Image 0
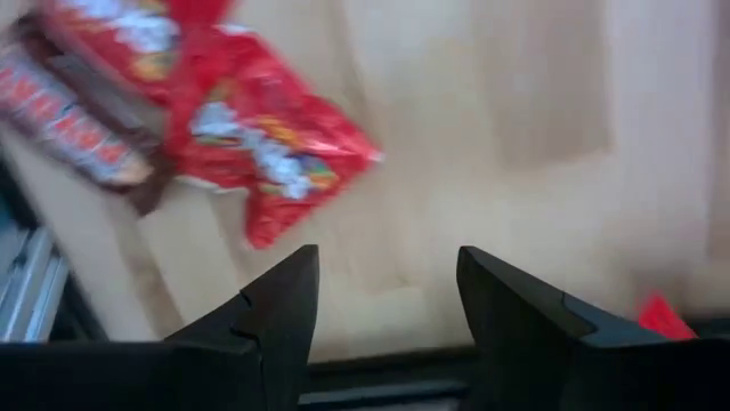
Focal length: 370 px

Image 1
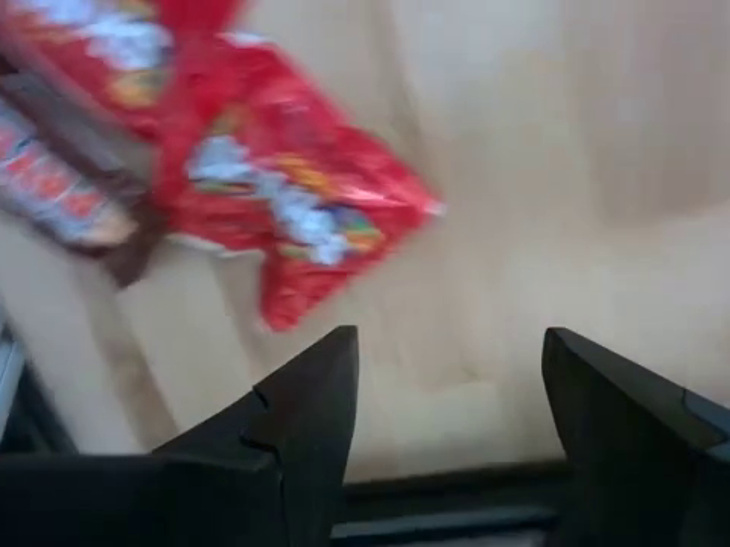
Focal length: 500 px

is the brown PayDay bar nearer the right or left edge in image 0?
Left.
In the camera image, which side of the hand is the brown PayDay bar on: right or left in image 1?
Left.
